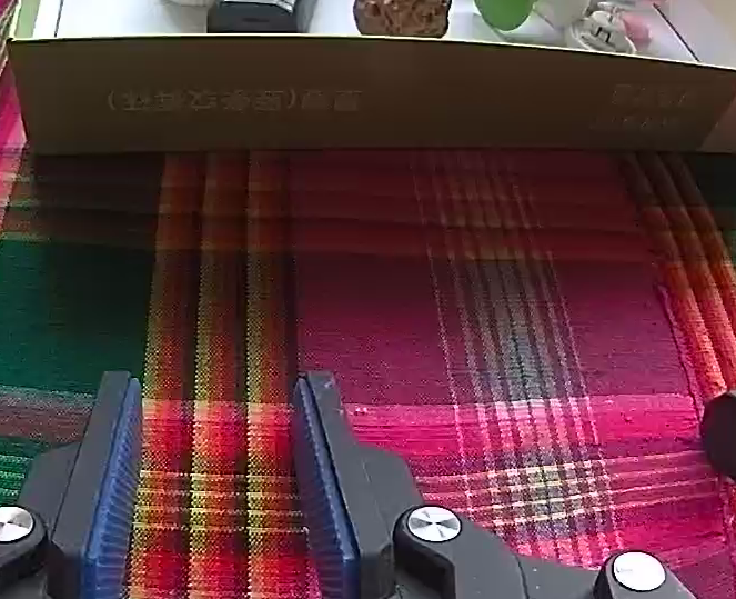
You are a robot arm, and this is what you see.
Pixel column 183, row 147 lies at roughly 16.0 cm from the camera.
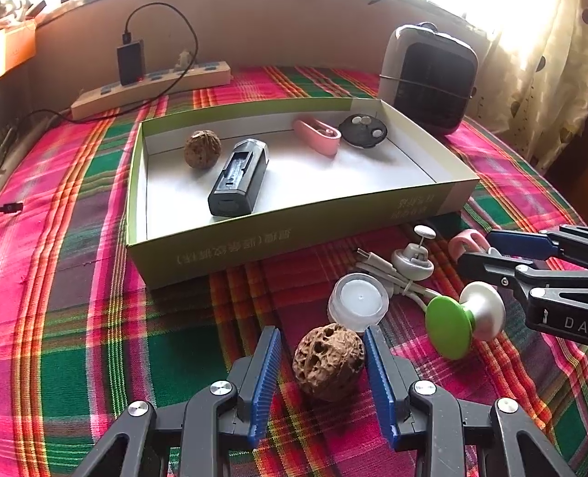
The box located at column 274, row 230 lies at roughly 14.1 cm from the camera.
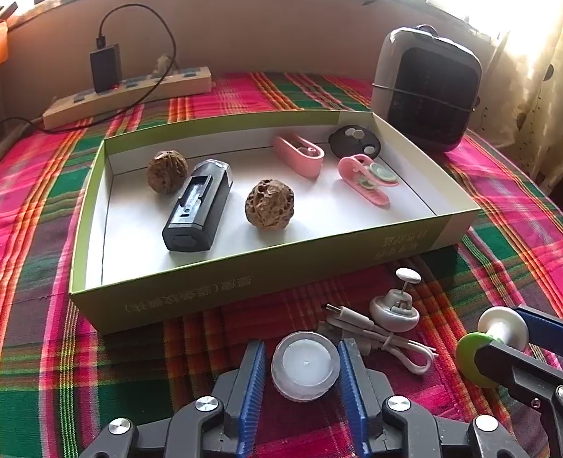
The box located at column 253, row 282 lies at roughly 13.3 cm from the camera.
